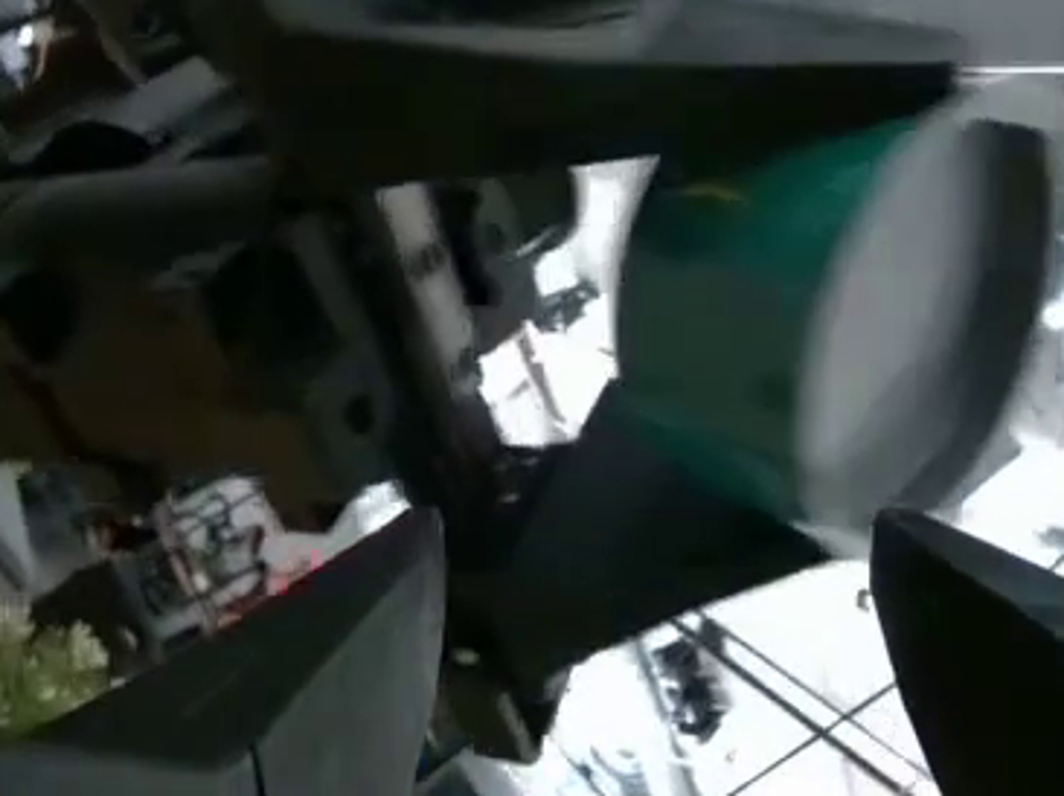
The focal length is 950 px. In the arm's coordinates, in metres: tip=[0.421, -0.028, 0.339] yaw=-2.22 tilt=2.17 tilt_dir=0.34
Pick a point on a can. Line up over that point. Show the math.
Can: pixel (824, 318)
Where the gripper would land: (673, 543)
Gap right in the image ≈ -0.006 m, after correcting for the viewing angle (in raw pixels, the point is right of the landing spot)
Gap up in the image ≈ -0.014 m, after correcting for the viewing angle (in raw pixels, the point is above the landing spot)
Image right, in the arm's axes = (cos(yaw), sin(yaw)) = (cos(-2.22), sin(-2.22)) = (-0.605, -0.797)
Image up, in the arm's axes = (-sin(yaw), cos(yaw)) = (0.797, -0.605)
Move = gap right × image right + gap up × image up = -0.006 × (-0.605, -0.797) + (-0.014) × (0.797, -0.605) = (-0.008, 0.013) m
Goal = tip + move = (0.421, -0.028) + (-0.008, 0.013) = (0.413, -0.015) m
Distance to move = √((-0.008)² + 0.013²) = 0.015 m
Lined up to begin with (within 0.02 m)? 0.015 < 0.02, so yes
